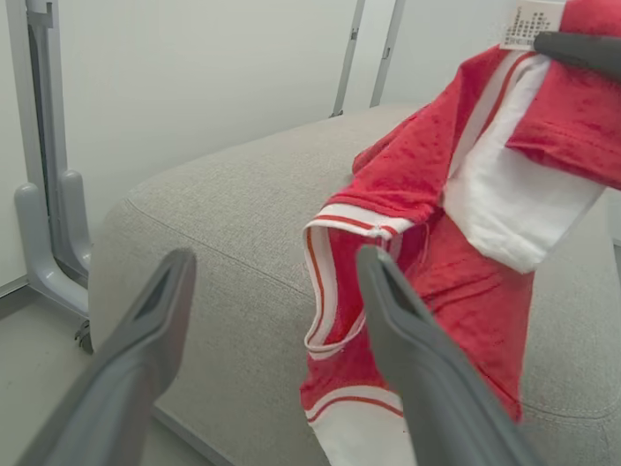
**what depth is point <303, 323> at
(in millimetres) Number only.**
365

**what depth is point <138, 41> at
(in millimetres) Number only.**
734

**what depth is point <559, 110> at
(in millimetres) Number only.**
213

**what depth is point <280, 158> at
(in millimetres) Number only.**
580

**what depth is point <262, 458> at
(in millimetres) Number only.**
427

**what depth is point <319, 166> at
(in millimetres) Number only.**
559

